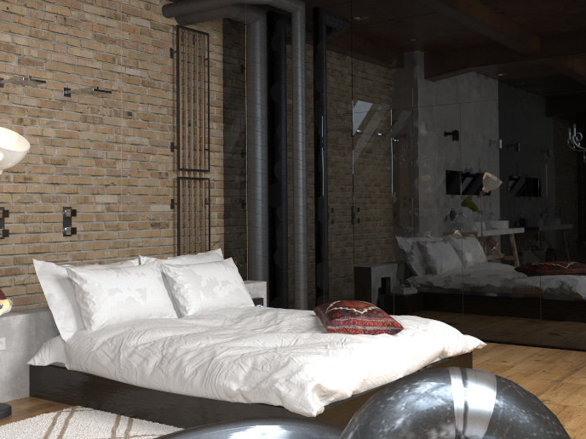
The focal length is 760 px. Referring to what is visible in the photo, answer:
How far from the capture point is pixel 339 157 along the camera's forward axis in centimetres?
708

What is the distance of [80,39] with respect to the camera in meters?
5.15

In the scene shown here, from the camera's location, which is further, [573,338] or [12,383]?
[573,338]

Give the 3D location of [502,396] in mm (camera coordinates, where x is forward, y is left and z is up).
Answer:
(964, -267, -226)

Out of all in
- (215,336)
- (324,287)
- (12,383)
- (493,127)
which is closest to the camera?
(215,336)

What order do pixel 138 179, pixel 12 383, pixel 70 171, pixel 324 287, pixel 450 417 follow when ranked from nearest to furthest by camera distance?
pixel 450 417 → pixel 12 383 → pixel 70 171 → pixel 138 179 → pixel 324 287

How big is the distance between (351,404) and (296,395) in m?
0.38

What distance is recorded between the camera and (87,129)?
205 inches

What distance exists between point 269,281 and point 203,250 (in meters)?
1.56

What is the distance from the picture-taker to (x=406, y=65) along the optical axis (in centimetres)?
665

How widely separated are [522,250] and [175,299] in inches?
111

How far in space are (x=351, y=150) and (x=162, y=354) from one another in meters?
3.49

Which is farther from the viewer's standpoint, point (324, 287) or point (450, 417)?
point (324, 287)

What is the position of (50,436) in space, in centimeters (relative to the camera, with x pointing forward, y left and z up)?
(376, 118, -106)

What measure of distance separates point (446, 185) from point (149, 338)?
3155 mm

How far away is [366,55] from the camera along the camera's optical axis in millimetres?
6890

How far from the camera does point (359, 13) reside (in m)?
6.93

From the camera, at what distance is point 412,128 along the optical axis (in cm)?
663

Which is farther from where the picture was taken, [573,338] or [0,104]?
[573,338]

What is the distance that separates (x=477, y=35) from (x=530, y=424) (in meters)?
5.75

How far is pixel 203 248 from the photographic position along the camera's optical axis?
6.15 meters

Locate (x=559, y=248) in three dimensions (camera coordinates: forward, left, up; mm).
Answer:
(5902, -2092, -231)

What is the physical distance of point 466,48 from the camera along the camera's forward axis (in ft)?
20.7
